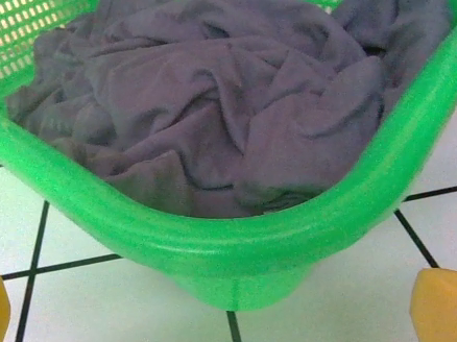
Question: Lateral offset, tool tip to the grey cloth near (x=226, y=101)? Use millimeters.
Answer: Best guess: 13 millimeters to the right.

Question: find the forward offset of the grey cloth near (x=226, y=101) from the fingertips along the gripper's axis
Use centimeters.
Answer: Looks like 15.5 centimeters.

